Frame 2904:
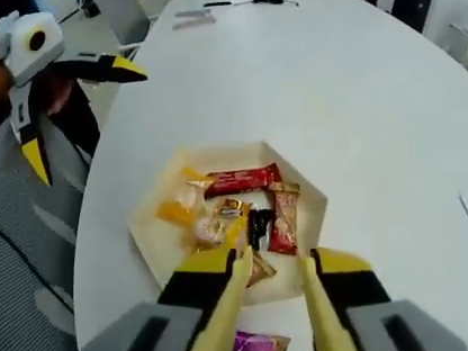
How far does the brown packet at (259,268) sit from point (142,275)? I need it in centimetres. 13.2
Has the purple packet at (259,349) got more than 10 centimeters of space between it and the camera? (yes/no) yes
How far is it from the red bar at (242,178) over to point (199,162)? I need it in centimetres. 6.4
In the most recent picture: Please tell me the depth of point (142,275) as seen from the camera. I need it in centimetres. 23.9
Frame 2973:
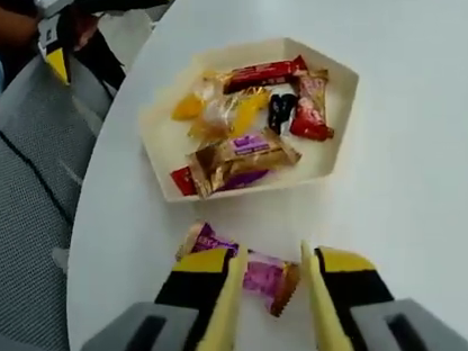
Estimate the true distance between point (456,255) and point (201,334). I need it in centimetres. 17.8
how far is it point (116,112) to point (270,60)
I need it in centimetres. 23.1
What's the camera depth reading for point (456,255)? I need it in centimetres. 10.9
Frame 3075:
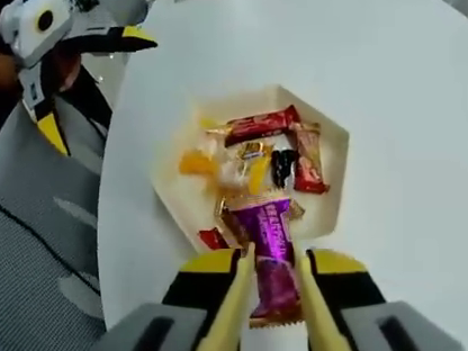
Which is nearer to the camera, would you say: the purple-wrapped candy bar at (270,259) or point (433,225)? purple-wrapped candy bar at (270,259)
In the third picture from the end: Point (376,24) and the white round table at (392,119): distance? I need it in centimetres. 69.2
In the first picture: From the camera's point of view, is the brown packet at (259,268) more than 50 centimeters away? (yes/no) no
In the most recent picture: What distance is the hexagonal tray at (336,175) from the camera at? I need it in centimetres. 22.3
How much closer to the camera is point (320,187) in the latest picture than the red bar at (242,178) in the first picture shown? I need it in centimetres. 5.5
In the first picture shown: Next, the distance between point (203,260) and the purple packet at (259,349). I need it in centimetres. 15.0
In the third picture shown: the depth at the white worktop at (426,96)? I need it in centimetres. 27.2
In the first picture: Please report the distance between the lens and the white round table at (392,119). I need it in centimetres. 35.6
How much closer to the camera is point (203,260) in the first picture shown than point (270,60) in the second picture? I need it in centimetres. 16.6
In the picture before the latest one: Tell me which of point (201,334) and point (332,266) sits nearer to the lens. point (201,334)
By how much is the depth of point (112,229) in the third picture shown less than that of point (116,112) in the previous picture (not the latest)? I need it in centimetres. 4.6
